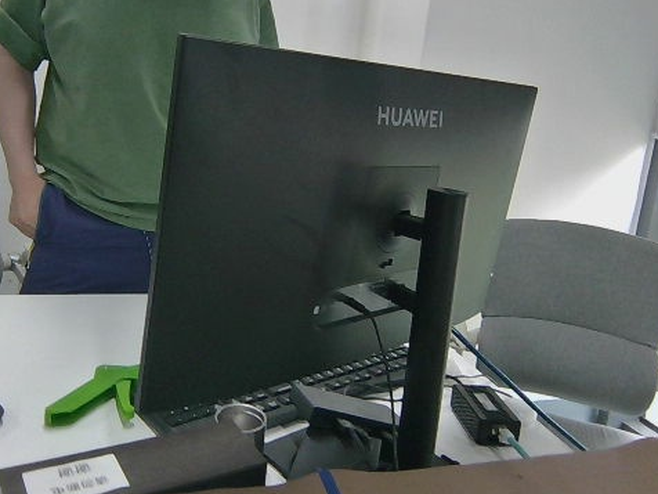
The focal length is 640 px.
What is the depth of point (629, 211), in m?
2.213
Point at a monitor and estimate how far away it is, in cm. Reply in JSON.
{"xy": [296, 155], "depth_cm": 55.9}
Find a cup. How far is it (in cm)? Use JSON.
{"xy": [248, 417], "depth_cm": 71.5}
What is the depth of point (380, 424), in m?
0.737
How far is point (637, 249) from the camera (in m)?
1.512
